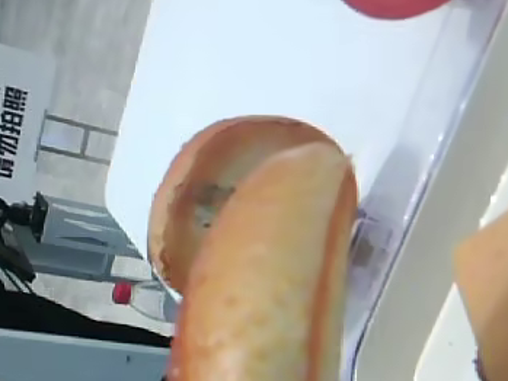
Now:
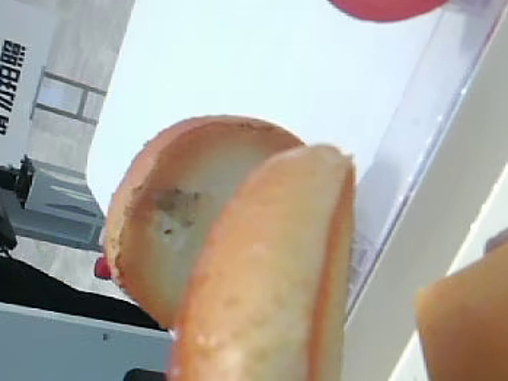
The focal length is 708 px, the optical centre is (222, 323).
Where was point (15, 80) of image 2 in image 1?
[18, 125]
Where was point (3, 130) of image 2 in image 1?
[9, 173]
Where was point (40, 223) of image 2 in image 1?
[54, 257]
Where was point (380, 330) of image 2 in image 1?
[413, 302]
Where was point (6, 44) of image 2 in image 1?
[8, 90]
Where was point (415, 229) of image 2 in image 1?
[440, 203]
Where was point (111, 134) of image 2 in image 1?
[129, 157]
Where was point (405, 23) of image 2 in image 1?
[416, 20]
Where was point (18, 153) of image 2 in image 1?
[24, 194]
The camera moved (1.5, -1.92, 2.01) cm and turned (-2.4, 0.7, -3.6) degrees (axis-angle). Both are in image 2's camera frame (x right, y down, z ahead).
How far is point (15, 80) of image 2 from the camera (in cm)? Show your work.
Match in image 1: (18, 125)
Lens distortion: small
With the camera's turn undone = (18, 125) rotated by (2.4, -0.7, 3.6) degrees = (20, 79)
Parallax in x = 20 - 15 = 5 px, too small to triangulate
Depth by eye ≈ 298.0 cm
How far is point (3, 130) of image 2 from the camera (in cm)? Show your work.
Match in image 1: (9, 173)
Lens distortion: small
With the camera's turn undone = (9, 173) rotated by (2.4, -0.7, 3.6) degrees = (8, 128)
Parallax in x = 8 - 3 = 5 px, too small to triangulate
Depth by eye ≈ 304.5 cm
